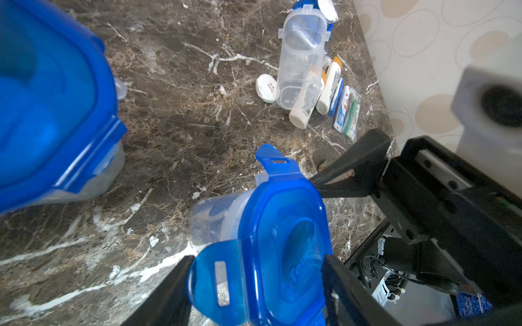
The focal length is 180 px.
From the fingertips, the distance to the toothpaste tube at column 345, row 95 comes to 0.42 meters.
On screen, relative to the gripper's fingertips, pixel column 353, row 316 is lower.
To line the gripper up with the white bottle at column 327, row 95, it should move 0.14 meters to the right and 0.04 meters up.
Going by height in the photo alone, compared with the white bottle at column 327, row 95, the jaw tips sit lower.
